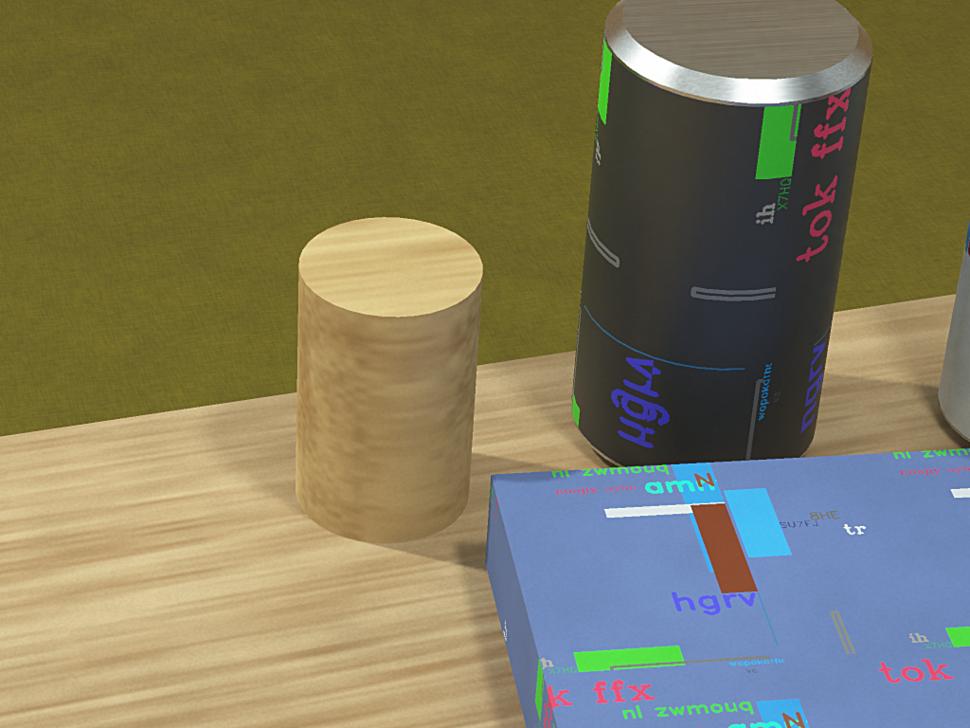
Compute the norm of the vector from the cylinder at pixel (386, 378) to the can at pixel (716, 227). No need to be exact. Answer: It's about 9 centimeters.
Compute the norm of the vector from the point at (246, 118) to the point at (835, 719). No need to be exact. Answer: It's about 186 centimeters.
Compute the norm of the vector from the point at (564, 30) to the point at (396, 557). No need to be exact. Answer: It's about 194 centimeters.
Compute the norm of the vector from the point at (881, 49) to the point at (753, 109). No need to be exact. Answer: It's about 199 centimeters.
